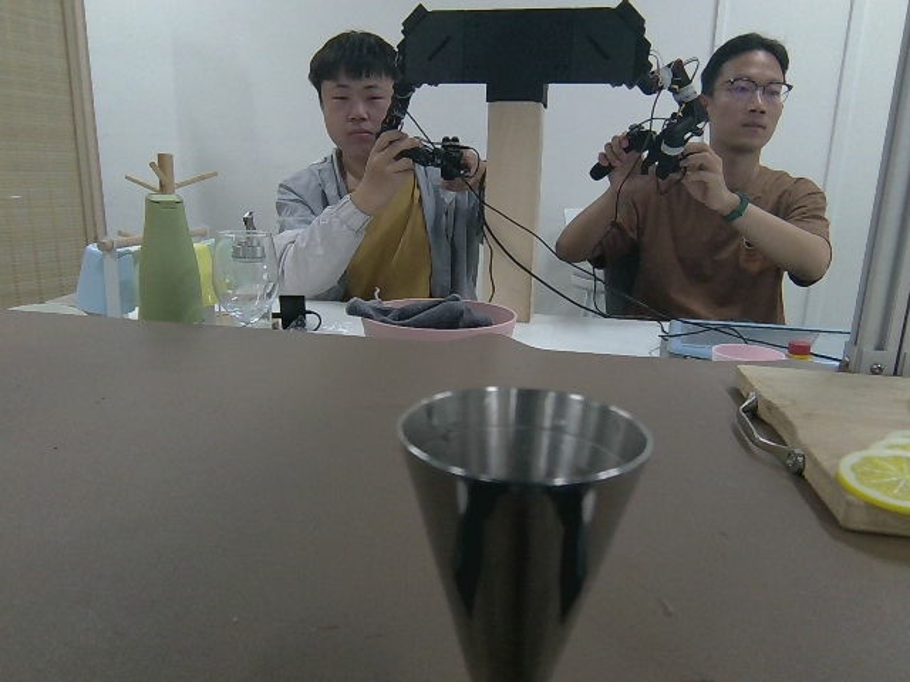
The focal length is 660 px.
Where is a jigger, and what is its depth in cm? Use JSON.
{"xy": [526, 500], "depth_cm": 10.3}
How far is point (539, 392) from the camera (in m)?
0.144
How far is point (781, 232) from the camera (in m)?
1.308
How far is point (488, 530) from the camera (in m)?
0.108
